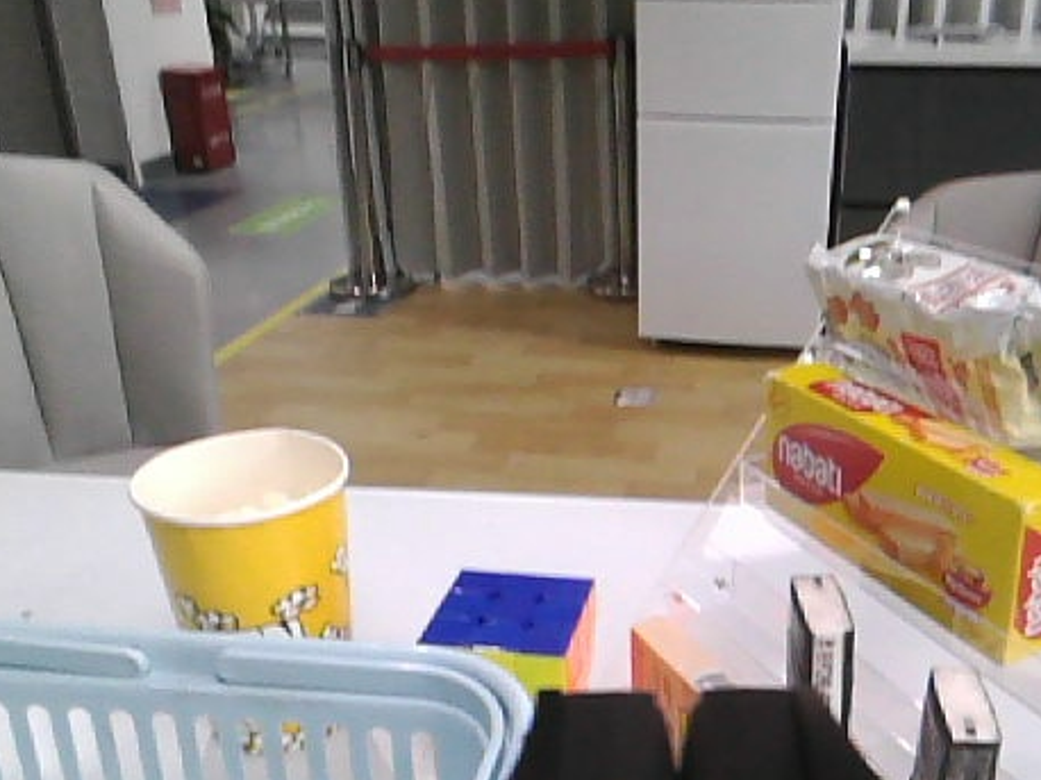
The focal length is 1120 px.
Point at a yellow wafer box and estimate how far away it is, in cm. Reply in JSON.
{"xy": [964, 524], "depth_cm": 52.4}
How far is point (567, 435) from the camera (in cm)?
298.8
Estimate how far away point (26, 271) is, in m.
1.660
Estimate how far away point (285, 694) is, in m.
0.468
